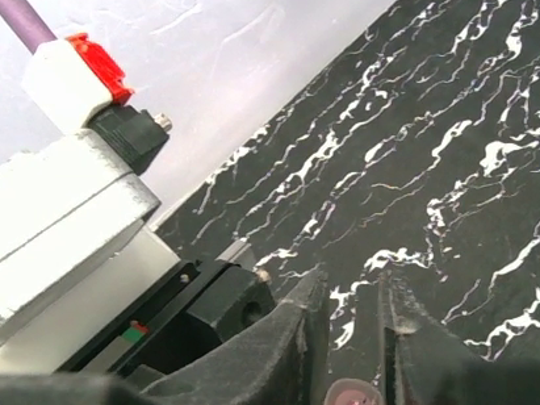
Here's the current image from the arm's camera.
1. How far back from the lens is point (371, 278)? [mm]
Roughly 521 millimetres.
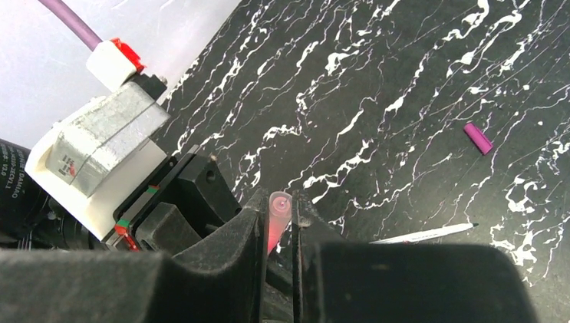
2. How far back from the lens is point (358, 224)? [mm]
Roughly 433 millimetres.
